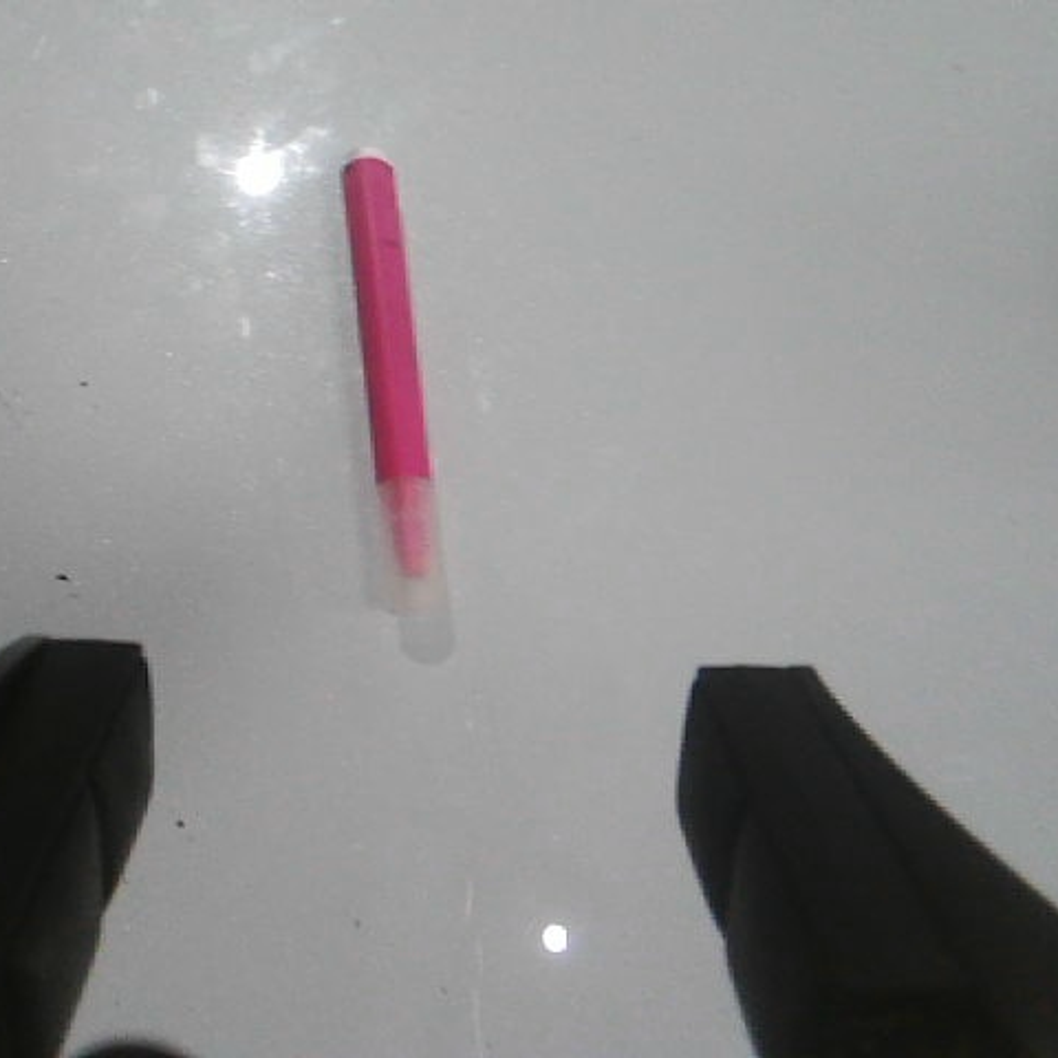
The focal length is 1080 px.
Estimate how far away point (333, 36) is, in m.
0.33
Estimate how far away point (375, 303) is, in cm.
29.8
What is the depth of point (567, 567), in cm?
29.7
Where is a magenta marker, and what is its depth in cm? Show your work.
Pixel: (369, 177)
Opposite edges: (364, 152), (421, 609)
Size in the image = √((421 − 364)² + (609 − 152)²) = 461 px
True size ≈ 13.0 cm
Distance from the camera = focal length × true size ÷ size in the image = 1080 × 13.0 ÷ 461 = 30.5 cm
